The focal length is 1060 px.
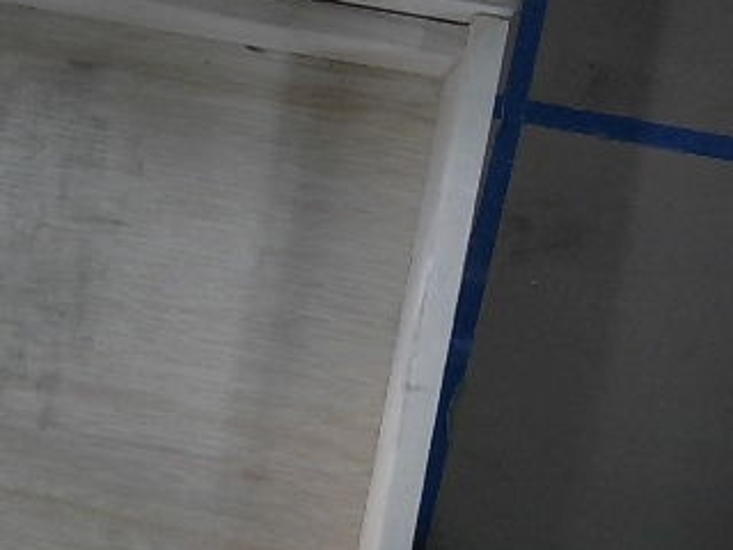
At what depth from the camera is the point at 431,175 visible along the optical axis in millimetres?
335

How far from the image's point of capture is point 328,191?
35.0 centimetres

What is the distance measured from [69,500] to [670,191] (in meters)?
0.280

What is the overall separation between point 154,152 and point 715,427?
0.927ft

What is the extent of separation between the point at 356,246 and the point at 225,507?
97 millimetres

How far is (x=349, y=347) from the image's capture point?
352 millimetres

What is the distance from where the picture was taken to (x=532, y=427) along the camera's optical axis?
1.577 ft

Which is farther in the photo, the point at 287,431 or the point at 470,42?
the point at 287,431

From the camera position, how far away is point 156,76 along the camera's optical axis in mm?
346

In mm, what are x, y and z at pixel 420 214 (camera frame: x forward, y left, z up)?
(352, -17, 20)

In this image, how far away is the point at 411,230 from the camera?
0.353 meters

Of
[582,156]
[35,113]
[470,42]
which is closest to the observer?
[470,42]

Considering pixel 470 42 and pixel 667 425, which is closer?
pixel 470 42

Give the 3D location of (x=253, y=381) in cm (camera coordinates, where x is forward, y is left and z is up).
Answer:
(35.0, 3.7, -3.5)

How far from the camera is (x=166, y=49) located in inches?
13.62

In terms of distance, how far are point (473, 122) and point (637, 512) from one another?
0.253 m

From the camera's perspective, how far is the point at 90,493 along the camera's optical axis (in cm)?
34.6

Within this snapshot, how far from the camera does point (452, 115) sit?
318 millimetres

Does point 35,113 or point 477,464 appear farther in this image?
point 477,464

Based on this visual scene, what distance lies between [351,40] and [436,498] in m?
0.240

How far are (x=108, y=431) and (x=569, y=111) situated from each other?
0.783 feet

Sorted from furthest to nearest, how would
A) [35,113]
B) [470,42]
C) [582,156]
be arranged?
[582,156] → [35,113] → [470,42]

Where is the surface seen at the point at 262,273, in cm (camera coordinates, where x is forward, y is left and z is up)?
(34.9, 3.4, 0.0)
